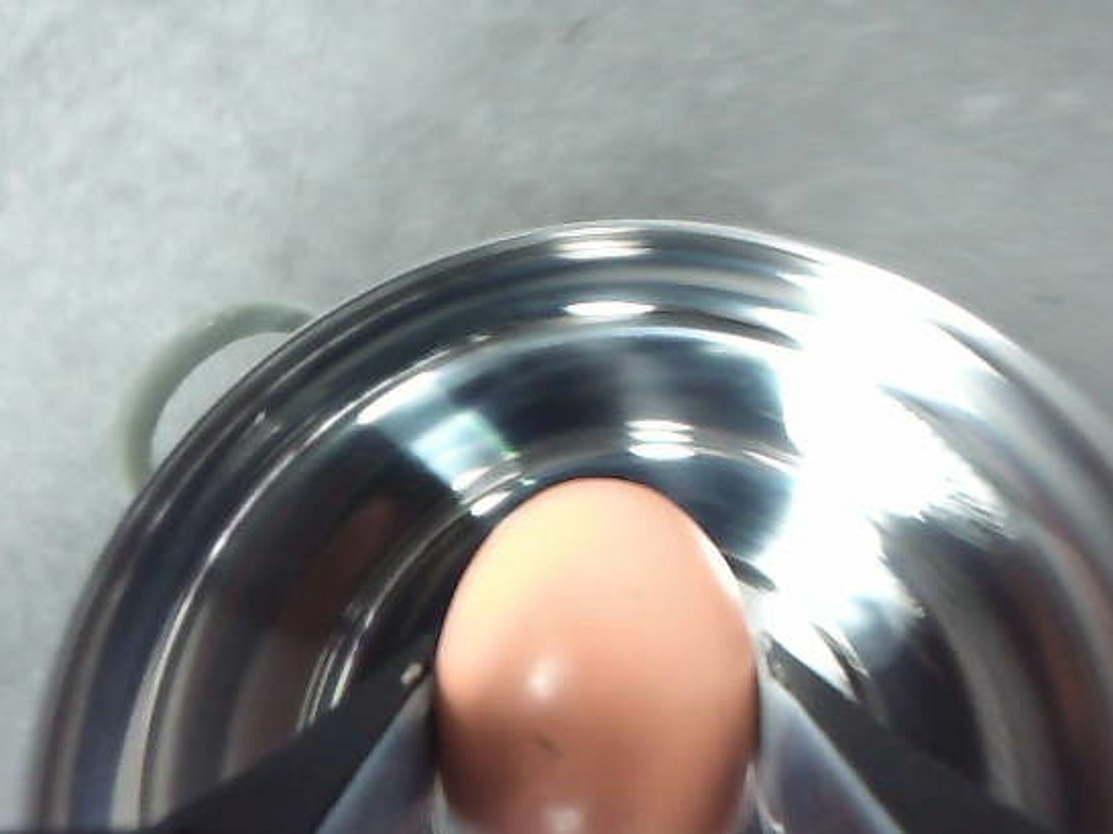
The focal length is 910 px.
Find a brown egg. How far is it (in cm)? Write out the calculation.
Location: (595, 672)
Edge pixels: (436, 705), (755, 688)
Span in pixels = sqrt((755 - 436)^2 + (705 - 688)^2) = 319 px
Real span: about 4.0 cm
Distance = focal length * real span / span in pixels = 910 * 4.0 / 319 = 11.4 cm
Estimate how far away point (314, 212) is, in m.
0.407
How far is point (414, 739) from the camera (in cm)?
11.0
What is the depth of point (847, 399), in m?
0.203
